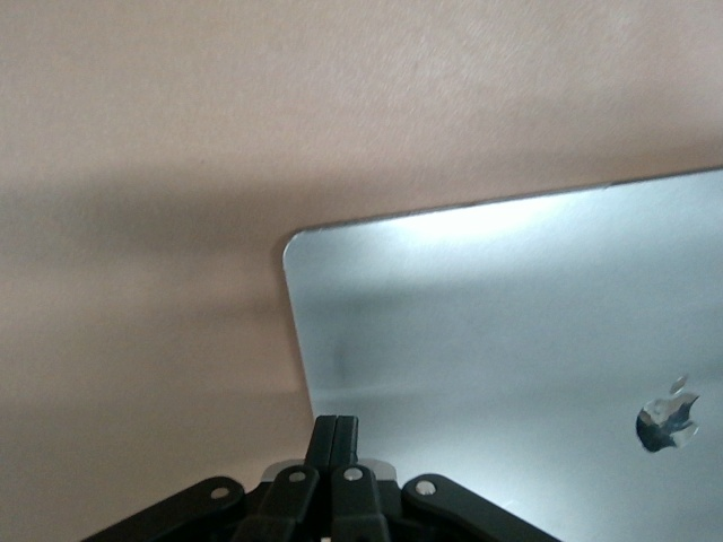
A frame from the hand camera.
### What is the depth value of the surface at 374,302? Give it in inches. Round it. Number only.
6

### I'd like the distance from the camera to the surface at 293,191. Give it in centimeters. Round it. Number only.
15

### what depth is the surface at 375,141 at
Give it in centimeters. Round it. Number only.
15

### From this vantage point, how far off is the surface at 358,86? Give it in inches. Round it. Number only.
6

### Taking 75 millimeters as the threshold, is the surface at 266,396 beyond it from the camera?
yes

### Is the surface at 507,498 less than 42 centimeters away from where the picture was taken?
yes

